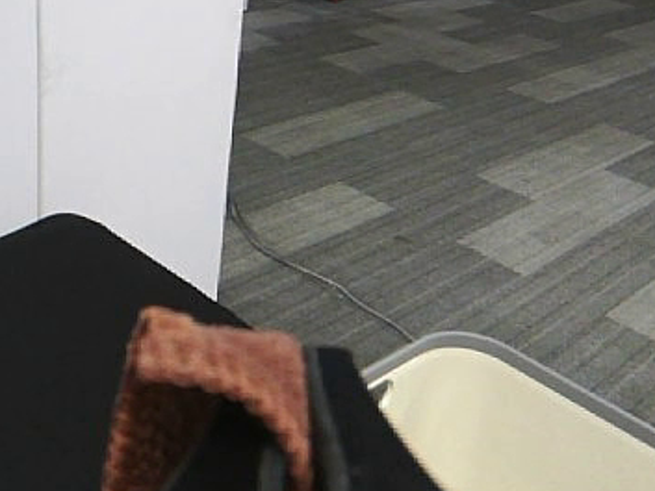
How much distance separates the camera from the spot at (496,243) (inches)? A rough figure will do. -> The estimated depth of the spot at (496,243) from the camera is 114 in.
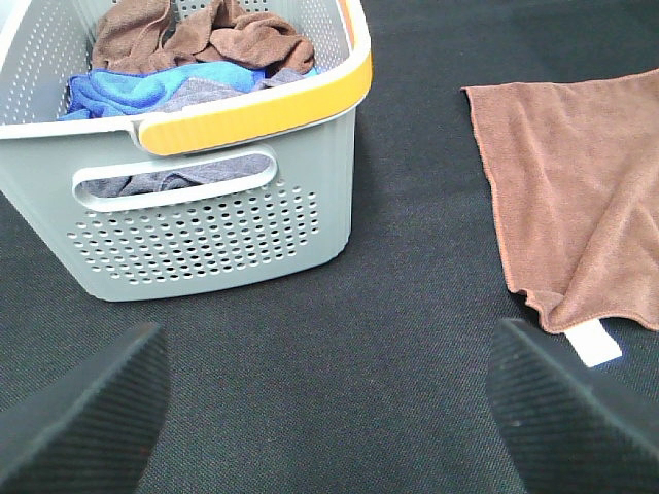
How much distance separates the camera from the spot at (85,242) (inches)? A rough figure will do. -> The estimated depth of the spot at (85,242) from the camera is 14 in.
